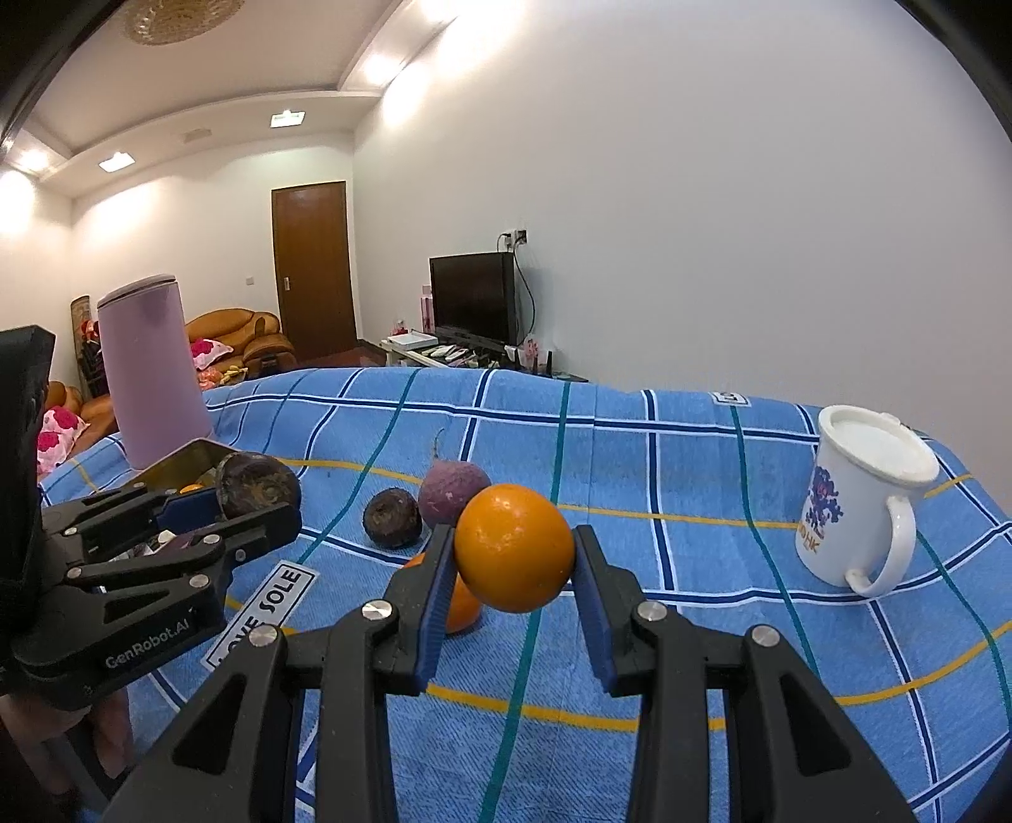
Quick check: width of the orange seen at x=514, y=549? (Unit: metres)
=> approximately 0.035 metres
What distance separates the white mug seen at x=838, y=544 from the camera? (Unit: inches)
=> approximately 6.7 inches
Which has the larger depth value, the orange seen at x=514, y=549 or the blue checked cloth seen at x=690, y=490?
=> the blue checked cloth
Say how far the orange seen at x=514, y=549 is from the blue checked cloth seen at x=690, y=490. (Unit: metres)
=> approximately 0.225 metres
